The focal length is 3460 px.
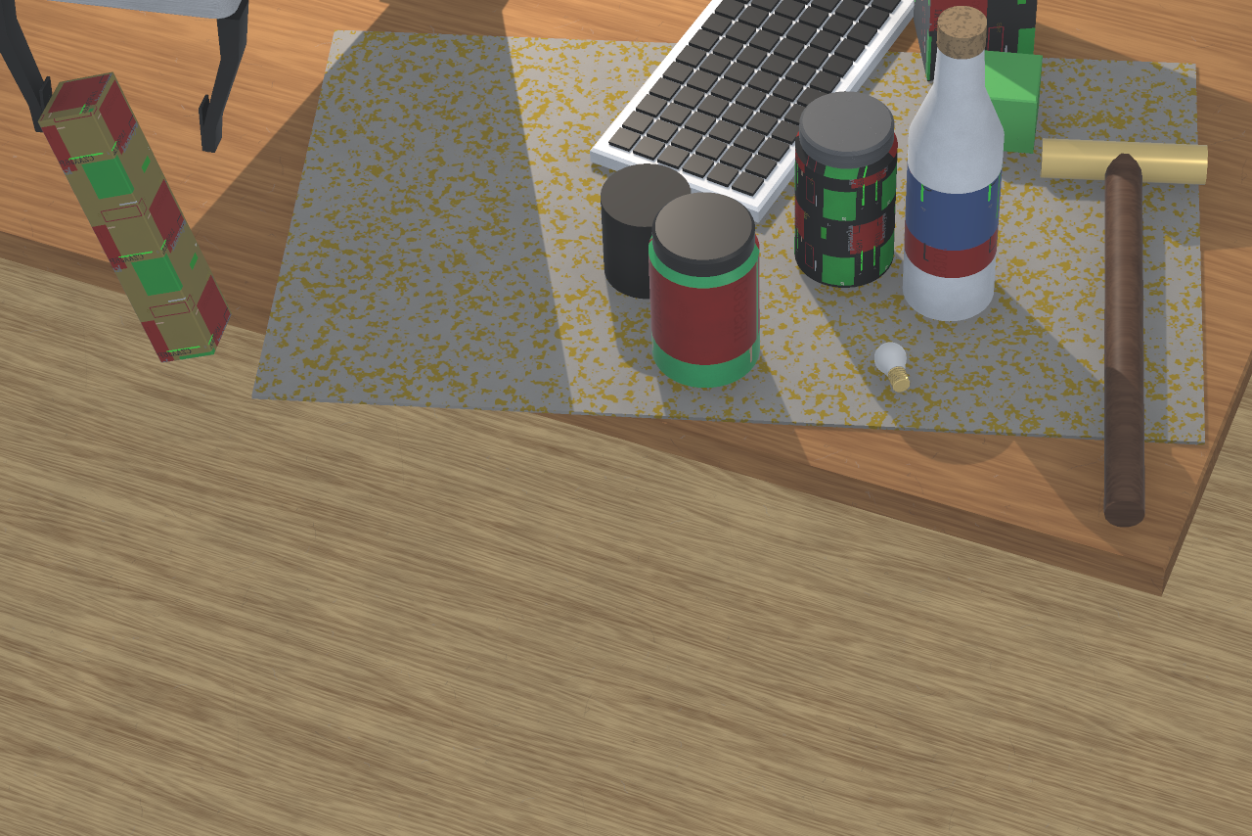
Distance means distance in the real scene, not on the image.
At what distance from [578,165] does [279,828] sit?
716mm

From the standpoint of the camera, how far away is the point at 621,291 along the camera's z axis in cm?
228.0

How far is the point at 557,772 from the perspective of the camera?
9.303 feet

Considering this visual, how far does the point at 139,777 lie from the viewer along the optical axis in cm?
284.5

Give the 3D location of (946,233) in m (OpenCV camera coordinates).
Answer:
(0.203, -0.117, 2.196)

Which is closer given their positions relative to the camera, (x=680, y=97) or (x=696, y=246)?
(x=696, y=246)

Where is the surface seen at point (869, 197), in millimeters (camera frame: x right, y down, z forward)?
(156, -141, 2213)

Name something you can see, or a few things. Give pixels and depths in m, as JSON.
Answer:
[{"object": "jar", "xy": [845, 189], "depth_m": 2.204}, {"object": "box", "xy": [135, 216], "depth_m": 2.093}]

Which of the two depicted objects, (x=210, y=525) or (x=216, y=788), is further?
(x=210, y=525)

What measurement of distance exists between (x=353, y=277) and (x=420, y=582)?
2.352 ft

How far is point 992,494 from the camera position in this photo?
7.076 feet

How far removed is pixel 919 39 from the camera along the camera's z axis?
2430 millimetres

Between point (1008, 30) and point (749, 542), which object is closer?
point (1008, 30)

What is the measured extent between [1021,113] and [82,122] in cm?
65.2

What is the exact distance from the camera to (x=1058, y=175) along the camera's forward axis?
2.330 metres

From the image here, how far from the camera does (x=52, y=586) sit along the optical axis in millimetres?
2987

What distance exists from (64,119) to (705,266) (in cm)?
40.1

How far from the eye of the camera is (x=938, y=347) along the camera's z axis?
224.0 cm
